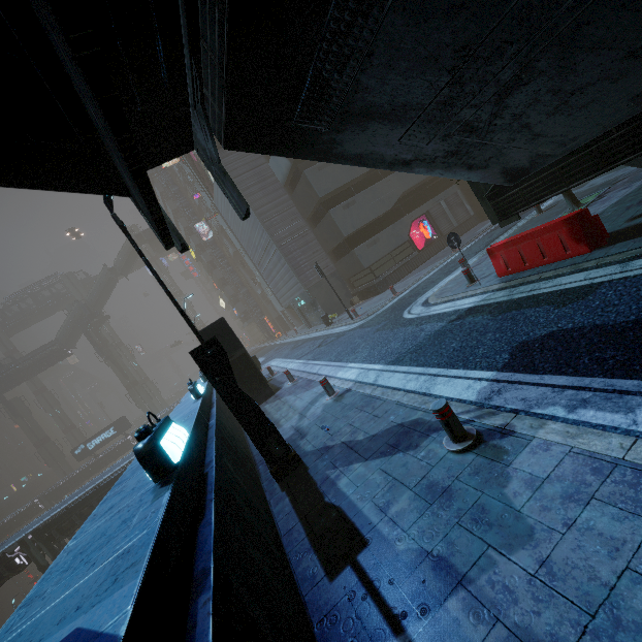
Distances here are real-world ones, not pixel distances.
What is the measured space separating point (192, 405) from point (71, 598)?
6600 mm

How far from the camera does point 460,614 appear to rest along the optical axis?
2.57 m

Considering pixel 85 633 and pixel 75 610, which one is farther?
pixel 75 610

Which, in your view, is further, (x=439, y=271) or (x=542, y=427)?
(x=439, y=271)

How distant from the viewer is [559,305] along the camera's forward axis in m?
6.12

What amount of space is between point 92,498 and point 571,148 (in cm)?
2964

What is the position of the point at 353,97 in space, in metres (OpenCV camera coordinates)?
(0.42, -2.90, 4.29)

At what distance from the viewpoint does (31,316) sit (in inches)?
2575

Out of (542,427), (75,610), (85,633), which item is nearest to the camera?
(85,633)

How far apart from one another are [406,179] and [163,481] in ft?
81.9

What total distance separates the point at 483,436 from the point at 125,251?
6361cm

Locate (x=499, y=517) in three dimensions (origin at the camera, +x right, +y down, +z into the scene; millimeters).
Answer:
(1664, 1837, 3097)

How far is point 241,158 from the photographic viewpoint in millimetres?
24384

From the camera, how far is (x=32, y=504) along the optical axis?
44.6 metres

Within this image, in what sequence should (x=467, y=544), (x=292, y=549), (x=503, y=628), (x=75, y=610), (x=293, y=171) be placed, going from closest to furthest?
(x=75, y=610)
(x=503, y=628)
(x=467, y=544)
(x=292, y=549)
(x=293, y=171)

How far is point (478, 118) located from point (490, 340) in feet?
12.7

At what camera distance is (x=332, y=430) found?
706cm

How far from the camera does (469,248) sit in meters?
18.0

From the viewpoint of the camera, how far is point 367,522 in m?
4.03

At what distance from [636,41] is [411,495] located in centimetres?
577

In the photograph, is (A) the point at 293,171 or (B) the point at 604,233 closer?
(B) the point at 604,233

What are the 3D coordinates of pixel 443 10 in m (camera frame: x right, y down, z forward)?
(1.20, -3.03, 3.24)

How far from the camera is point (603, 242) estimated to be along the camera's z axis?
23.7 ft
